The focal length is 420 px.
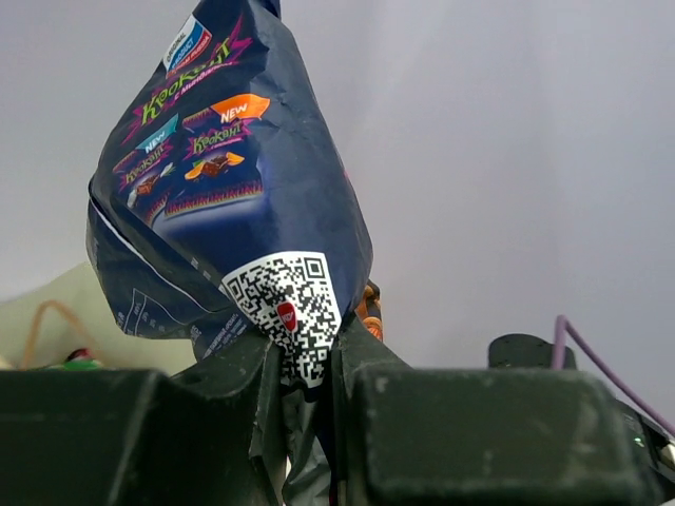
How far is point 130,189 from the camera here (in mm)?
131

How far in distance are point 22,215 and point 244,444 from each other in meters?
0.614

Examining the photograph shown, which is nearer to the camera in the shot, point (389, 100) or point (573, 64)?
point (573, 64)

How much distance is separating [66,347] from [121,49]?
357 millimetres

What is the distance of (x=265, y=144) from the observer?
0.388 feet

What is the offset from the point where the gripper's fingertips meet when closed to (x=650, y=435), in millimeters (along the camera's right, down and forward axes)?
(287, 140, 210)

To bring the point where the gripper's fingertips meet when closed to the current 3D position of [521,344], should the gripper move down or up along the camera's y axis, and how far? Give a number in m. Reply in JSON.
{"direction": "down", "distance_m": 0.061}

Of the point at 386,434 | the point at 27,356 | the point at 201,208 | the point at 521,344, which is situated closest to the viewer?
the point at 386,434

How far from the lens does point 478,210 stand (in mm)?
609

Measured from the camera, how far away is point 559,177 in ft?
1.788

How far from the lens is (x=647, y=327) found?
57.2cm

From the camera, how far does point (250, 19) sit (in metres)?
0.138

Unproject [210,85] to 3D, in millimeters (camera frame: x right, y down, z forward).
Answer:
(-39, -56, 135)

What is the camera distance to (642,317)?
1.868ft

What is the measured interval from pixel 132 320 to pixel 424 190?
21.41 inches

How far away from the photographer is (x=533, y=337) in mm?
370

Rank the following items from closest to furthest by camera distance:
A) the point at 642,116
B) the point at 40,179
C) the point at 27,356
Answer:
1. the point at 27,356
2. the point at 642,116
3. the point at 40,179

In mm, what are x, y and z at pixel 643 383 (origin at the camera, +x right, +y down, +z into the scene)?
(468, 188, 610)

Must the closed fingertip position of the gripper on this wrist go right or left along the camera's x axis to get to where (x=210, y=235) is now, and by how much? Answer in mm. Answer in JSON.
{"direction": "left", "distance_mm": 27}

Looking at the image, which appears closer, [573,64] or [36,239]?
[573,64]

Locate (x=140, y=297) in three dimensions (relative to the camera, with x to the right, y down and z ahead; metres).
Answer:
(-0.066, 0.014, 0.145)

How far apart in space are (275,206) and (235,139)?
0.026m

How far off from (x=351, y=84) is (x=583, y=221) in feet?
1.245

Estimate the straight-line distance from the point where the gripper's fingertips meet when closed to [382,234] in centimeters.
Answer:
55.1

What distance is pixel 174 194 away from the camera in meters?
0.121

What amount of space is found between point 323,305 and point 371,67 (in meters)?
0.570
